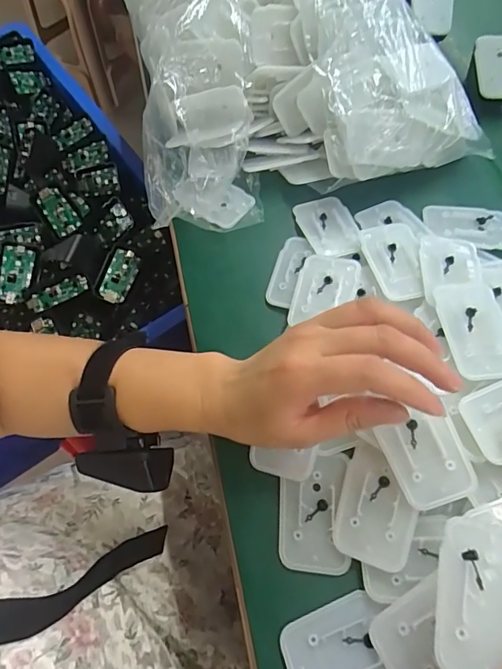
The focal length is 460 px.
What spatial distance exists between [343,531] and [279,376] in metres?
0.112

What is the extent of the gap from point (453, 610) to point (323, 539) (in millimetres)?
78

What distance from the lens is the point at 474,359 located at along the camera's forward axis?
305mm

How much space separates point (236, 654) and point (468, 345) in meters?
0.302

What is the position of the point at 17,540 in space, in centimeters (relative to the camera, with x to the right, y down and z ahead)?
(-18.2, 15.9, 36.5)

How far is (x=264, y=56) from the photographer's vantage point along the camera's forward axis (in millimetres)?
374

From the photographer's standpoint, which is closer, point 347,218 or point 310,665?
point 310,665

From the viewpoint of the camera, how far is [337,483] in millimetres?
302

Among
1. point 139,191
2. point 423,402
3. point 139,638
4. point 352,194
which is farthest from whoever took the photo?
point 139,191

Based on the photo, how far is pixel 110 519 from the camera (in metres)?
0.415

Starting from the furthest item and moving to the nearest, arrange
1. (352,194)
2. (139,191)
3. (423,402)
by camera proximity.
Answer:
(139,191) → (352,194) → (423,402)

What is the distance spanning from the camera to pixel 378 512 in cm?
28.8

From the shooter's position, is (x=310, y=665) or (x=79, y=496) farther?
(x=79, y=496)

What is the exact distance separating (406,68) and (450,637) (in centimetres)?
37.5

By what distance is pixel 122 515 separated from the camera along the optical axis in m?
0.417

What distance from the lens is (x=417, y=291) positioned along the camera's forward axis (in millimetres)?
336

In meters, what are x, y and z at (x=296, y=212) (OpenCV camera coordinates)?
(0.039, -0.107, 0.394)

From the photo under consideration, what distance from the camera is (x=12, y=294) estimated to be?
492 mm

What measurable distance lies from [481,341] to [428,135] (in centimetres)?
17.5

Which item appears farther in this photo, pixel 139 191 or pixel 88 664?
pixel 139 191

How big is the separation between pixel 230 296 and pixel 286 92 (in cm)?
18.0

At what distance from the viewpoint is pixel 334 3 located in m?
0.333

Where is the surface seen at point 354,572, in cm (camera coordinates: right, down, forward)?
(6.1, 14.0, 28.3)
